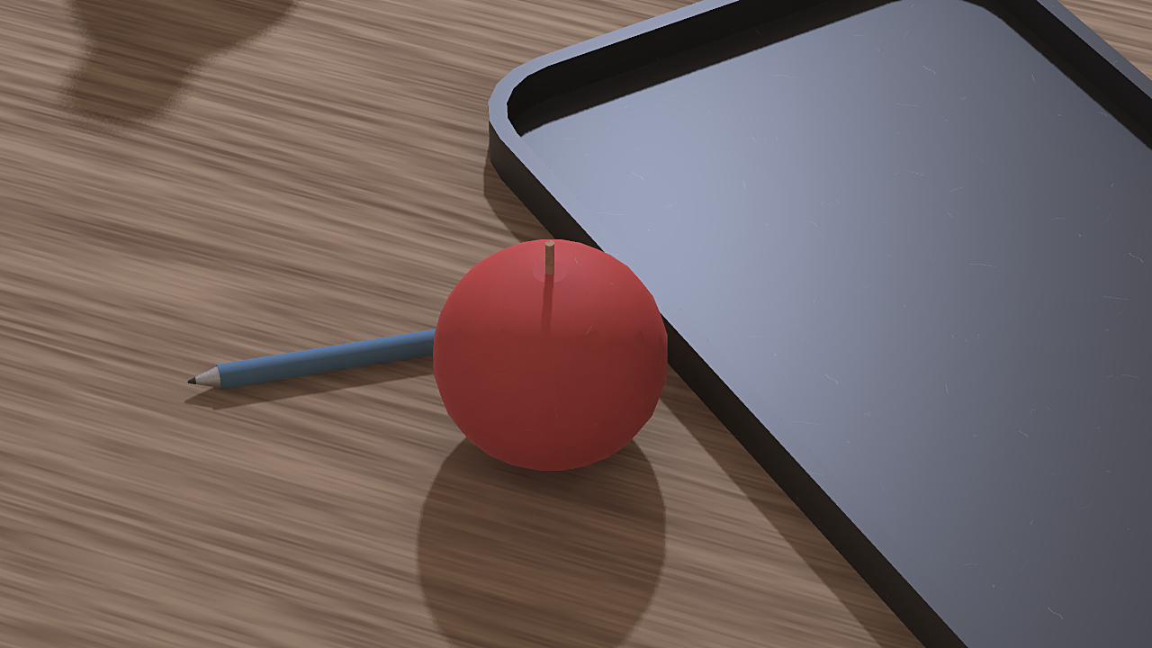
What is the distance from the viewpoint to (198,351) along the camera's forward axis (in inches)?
39.93

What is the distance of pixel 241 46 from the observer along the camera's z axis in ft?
3.703

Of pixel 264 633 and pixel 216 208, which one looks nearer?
pixel 264 633

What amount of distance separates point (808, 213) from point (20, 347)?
0.792 feet

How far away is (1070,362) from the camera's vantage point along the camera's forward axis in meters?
1.006

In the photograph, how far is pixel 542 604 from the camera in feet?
3.069

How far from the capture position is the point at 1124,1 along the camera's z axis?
3.765ft

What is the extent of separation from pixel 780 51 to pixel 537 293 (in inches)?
8.32

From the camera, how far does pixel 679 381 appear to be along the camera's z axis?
1004 mm

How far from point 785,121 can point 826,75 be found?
0.093ft

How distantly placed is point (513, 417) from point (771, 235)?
0.143m

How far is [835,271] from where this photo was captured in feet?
3.402

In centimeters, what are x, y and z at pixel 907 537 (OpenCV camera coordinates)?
(9.1, 5.9, 95.0)

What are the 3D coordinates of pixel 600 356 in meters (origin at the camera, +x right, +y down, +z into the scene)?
(0.007, 0.009, 0.937)

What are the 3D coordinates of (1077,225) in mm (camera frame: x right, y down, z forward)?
(153, -30, 1053)

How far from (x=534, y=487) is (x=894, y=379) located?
0.112 meters

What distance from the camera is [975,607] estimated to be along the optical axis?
93.0 cm

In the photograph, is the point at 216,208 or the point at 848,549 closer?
the point at 848,549

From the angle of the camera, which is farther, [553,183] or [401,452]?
[553,183]

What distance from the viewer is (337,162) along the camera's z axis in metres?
1.082

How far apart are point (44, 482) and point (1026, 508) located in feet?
0.901
